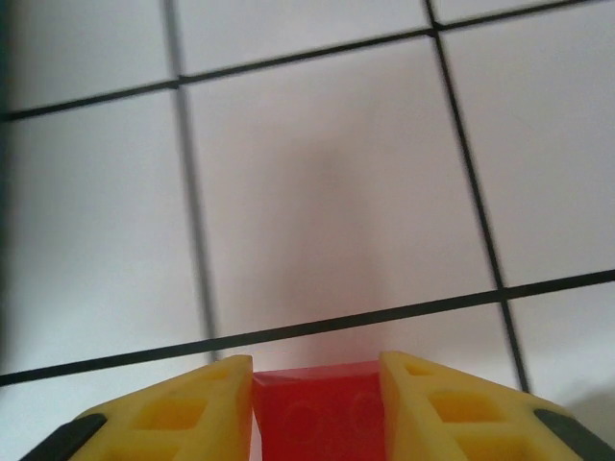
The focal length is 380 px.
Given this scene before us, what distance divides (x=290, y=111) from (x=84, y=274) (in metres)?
0.096

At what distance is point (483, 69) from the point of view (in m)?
0.138

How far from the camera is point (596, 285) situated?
124 millimetres

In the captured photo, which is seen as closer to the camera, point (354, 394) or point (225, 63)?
point (354, 394)

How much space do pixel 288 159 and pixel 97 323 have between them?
0.296ft

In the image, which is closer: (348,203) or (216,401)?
(216,401)

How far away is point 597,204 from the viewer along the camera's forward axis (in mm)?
128

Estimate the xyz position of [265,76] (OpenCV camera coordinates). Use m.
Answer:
(-0.016, -0.060, 0.143)

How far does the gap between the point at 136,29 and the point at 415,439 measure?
0.169 m

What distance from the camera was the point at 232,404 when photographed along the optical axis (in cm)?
7.1

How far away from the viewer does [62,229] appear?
5.53 inches

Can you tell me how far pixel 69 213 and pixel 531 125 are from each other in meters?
0.172

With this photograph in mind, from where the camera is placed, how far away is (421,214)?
0.433 ft

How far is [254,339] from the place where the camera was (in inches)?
5.11

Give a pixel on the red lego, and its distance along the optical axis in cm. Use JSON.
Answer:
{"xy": [317, 413], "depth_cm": 8.1}

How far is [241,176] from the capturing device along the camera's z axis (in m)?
0.138

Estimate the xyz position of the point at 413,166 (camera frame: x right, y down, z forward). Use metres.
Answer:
(0.038, -0.024, 0.134)

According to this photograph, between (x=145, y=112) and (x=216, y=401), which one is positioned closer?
(x=216, y=401)
